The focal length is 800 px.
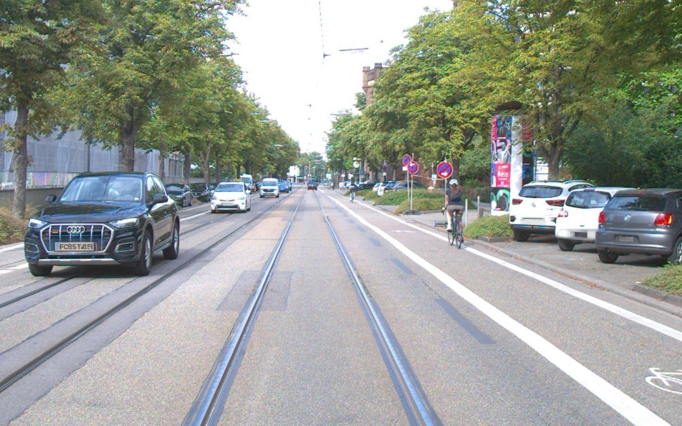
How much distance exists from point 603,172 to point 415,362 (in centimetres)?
2871

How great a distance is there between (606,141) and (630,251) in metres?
17.9

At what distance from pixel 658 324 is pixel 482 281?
157 inches

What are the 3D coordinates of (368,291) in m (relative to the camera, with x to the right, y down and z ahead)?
(0.38, 1.06, 11.40)

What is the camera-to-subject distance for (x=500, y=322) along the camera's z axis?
9019 mm

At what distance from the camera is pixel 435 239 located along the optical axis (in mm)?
23090

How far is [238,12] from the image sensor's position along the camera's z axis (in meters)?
35.8

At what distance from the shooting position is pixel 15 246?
62.3 ft

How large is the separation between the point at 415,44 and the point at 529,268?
32056 mm

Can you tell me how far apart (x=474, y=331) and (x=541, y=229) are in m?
13.8

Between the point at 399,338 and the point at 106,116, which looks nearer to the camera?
the point at 399,338

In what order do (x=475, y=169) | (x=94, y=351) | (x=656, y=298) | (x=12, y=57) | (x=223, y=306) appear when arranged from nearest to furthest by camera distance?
(x=94, y=351) < (x=223, y=306) < (x=656, y=298) < (x=12, y=57) < (x=475, y=169)

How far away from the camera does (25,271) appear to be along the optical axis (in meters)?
13.8

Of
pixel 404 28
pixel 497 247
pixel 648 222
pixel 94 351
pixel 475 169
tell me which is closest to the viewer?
pixel 94 351

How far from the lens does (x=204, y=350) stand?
287 inches

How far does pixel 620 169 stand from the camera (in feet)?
107

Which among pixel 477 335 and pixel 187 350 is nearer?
pixel 187 350

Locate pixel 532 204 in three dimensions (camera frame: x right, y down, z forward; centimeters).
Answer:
(515, -22, 2170)

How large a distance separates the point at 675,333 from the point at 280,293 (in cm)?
494

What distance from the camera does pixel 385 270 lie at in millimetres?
14176

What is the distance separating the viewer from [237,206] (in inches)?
1564

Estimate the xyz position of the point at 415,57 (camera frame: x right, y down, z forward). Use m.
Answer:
(4.13, -8.26, 44.38)

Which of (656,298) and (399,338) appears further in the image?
(656,298)
